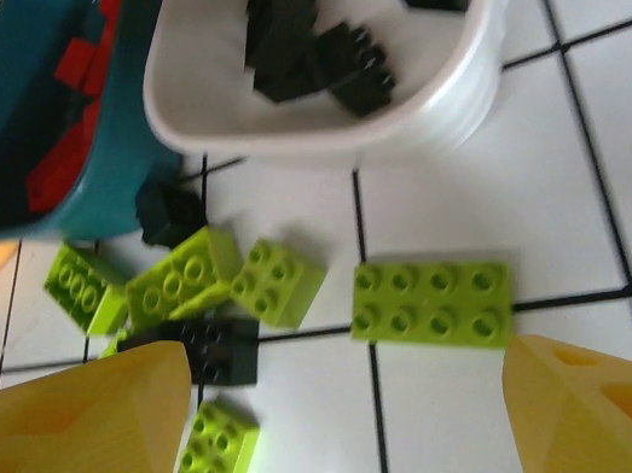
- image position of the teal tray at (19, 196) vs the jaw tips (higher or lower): higher
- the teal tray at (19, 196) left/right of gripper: left
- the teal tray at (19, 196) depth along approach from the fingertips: 23 centimetres
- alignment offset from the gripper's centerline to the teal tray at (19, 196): 23 centimetres left; 8 centimetres down
